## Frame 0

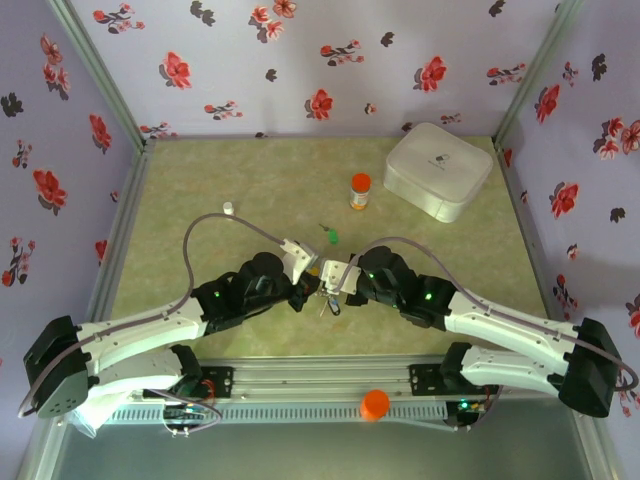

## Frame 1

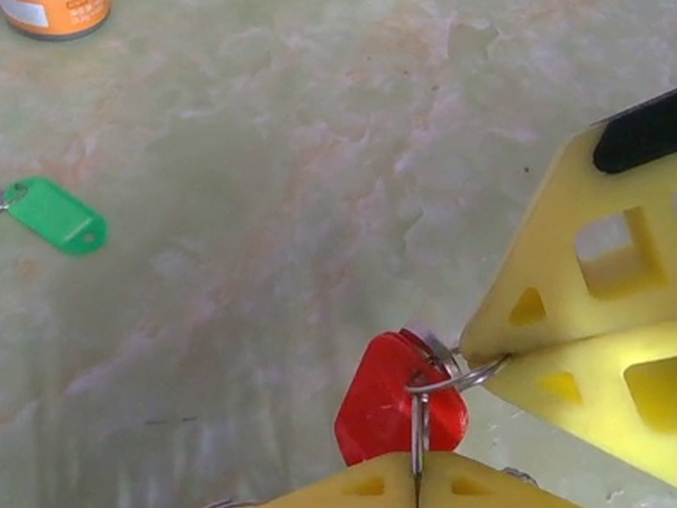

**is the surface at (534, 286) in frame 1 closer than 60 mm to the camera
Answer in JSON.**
{"estimate": false}

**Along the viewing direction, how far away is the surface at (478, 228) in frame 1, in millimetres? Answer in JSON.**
{"estimate_mm": 329}

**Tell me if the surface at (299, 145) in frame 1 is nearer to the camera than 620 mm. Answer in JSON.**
{"estimate": true}

